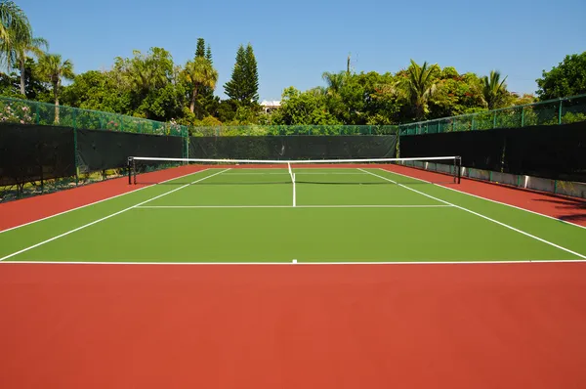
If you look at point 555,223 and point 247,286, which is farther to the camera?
point 555,223

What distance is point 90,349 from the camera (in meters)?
3.93

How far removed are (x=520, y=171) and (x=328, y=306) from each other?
43.4 ft

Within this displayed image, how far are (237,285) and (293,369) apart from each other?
207cm

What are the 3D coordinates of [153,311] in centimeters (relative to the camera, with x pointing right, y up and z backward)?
(-149, -125, -475)

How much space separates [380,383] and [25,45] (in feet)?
70.3

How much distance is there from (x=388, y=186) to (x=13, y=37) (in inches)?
647

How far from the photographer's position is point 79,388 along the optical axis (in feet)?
11.0

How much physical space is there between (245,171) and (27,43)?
12586mm

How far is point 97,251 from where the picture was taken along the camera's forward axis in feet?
23.8

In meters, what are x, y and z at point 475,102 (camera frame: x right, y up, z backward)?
(17.14, 8.68, -41.62)

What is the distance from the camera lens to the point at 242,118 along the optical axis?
191 feet

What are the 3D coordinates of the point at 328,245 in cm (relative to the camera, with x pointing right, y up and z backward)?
(61, -87, -754)

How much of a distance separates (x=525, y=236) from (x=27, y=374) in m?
8.06

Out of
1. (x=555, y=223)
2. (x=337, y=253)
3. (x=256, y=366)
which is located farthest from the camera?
(x=555, y=223)

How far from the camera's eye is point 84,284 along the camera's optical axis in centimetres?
561

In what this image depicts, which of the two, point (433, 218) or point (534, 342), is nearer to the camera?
point (534, 342)

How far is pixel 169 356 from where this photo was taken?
381cm

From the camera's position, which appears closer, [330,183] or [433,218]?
[433,218]

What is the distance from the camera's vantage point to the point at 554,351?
3.87 metres

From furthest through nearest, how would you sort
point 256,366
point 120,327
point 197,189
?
point 197,189, point 120,327, point 256,366

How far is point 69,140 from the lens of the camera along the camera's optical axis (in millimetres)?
15836

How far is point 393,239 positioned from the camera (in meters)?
8.02
